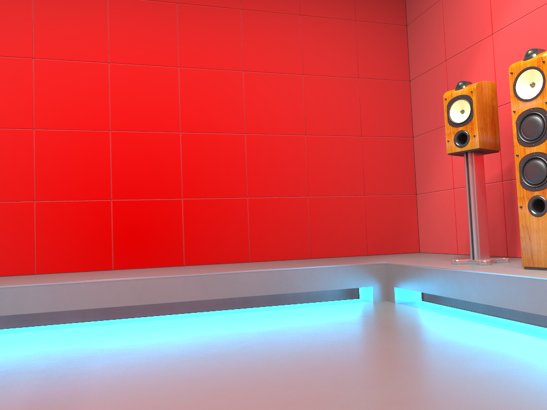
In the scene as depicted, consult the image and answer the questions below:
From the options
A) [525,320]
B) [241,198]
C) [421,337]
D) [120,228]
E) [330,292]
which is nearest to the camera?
[421,337]

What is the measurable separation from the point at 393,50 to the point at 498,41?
1.10 metres

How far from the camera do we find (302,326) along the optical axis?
2.35 metres

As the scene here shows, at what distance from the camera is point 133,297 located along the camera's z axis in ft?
8.61

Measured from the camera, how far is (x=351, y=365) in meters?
1.65

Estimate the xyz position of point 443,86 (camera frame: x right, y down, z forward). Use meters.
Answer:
(1.33, -0.93, 3.72)

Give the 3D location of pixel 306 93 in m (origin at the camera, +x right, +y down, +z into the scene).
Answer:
(0.27, -0.91, 3.87)

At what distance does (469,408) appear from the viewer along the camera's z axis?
122cm

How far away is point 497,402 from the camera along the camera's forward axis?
4.12ft

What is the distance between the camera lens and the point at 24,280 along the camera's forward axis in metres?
2.77

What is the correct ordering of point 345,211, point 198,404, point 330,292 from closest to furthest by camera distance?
1. point 198,404
2. point 330,292
3. point 345,211

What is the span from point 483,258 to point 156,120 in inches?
94.8

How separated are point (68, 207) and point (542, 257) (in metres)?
2.90

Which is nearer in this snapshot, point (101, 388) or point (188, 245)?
point (101, 388)

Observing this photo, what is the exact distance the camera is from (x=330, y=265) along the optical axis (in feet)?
9.98

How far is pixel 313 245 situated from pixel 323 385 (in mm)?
2364

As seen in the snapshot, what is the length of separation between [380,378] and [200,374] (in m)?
0.60

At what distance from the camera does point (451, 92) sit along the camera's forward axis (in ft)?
9.07

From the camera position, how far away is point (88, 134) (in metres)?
3.37

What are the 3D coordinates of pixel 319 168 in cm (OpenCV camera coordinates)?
(37, -29, 386)

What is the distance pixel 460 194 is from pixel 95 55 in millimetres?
2867

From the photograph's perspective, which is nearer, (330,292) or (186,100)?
(330,292)

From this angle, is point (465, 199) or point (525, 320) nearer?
point (525, 320)
